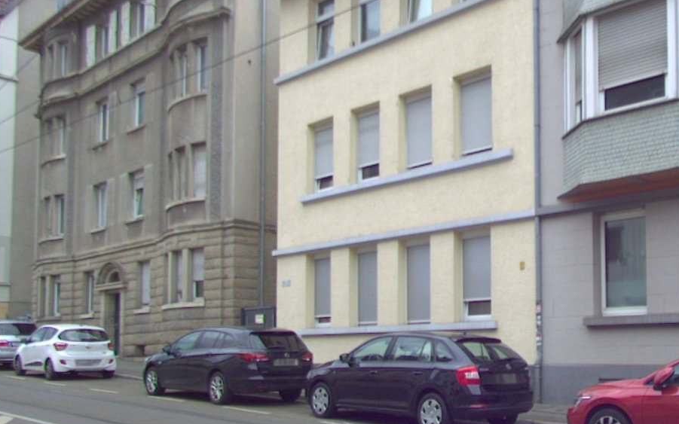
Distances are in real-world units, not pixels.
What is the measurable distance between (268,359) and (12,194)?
2916 centimetres

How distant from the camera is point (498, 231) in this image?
14.6m

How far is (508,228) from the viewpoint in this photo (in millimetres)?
14475

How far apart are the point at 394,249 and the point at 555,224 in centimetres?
435

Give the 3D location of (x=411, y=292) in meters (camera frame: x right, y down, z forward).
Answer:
(1.63, 1.74, 16.68)

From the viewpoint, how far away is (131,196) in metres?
29.3

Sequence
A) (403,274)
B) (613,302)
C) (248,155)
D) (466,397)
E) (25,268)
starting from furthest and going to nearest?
(25,268), (248,155), (403,274), (613,302), (466,397)

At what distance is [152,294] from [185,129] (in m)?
5.63

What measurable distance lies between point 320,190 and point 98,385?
7.45 meters

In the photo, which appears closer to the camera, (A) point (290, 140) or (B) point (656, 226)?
(B) point (656, 226)

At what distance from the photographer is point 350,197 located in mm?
18340

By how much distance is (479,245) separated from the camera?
15.4 meters

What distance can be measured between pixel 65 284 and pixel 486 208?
2227 centimetres

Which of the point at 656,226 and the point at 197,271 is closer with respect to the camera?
the point at 656,226

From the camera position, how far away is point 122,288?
93.1ft

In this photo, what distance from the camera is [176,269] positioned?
2504cm

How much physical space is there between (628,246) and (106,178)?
22338mm

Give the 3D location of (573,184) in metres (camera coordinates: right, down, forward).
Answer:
(4.11, -0.49, 12.87)

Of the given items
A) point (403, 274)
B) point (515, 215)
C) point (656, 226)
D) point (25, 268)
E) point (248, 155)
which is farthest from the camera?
point (25, 268)

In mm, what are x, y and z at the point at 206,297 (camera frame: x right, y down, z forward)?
(-3924, 2561, 23585)

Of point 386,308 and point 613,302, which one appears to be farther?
point 386,308

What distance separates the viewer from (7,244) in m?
39.2

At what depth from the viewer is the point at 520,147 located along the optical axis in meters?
14.5
